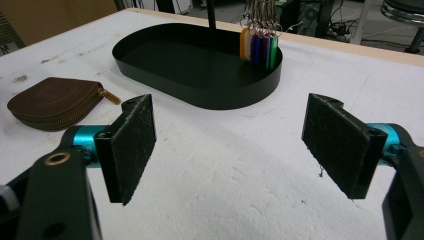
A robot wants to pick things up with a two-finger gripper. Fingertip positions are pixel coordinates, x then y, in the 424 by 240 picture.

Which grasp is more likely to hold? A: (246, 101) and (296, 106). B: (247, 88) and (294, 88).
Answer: B

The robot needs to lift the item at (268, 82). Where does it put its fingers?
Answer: [[166, 108], [183, 82]]

